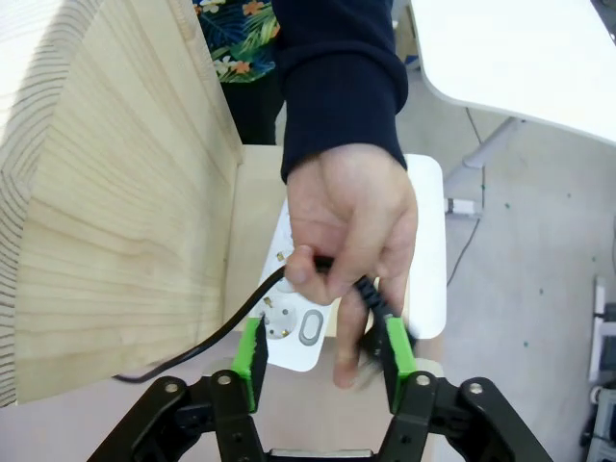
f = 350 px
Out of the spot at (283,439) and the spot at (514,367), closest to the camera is the spot at (283,439).
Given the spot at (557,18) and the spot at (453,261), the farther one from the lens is the spot at (453,261).
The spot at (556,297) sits 128.8 cm from the camera.
